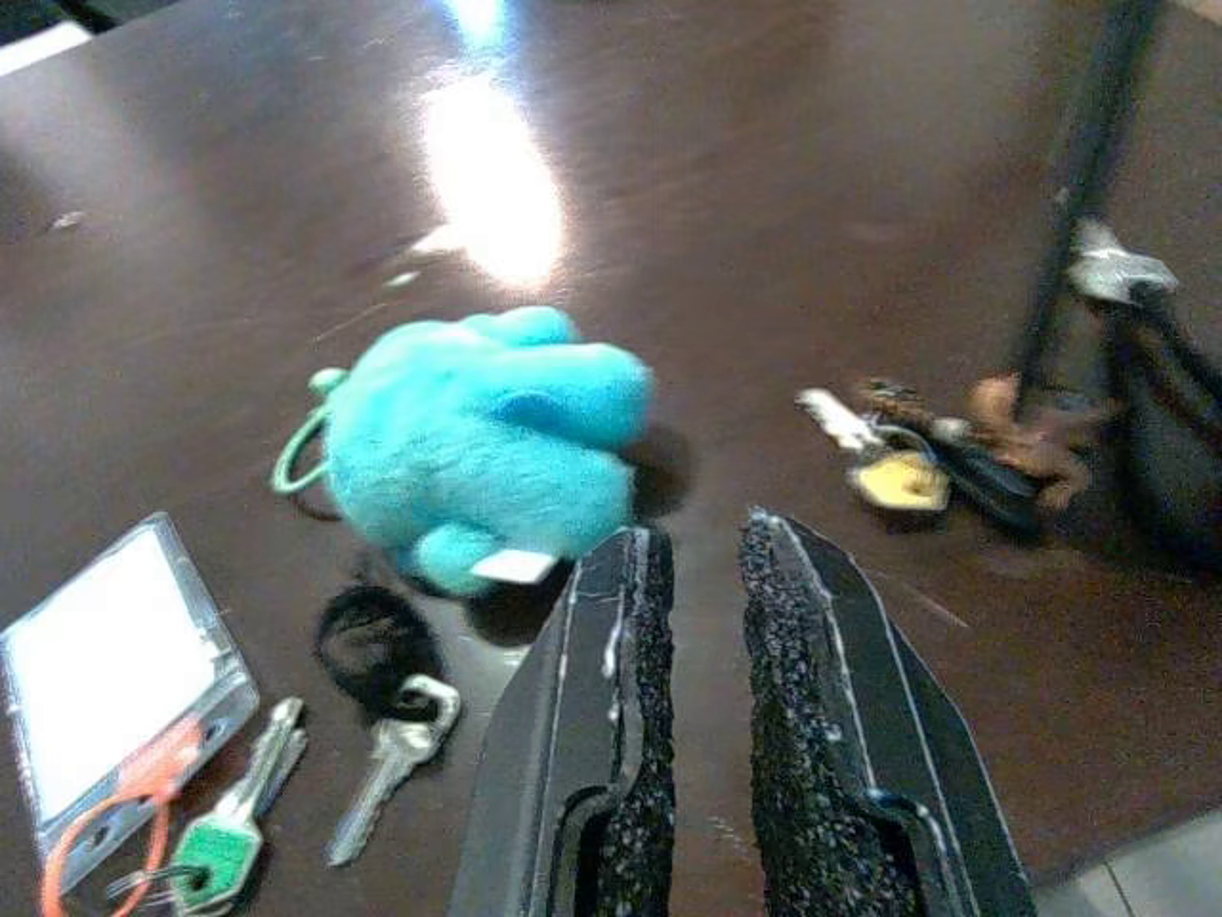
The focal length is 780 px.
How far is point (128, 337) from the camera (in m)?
0.33
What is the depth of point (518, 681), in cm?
8.1
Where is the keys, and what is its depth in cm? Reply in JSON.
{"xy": [923, 459], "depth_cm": 20.2}
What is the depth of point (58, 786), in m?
0.20
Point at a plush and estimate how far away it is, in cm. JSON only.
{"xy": [487, 446], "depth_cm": 19.7}
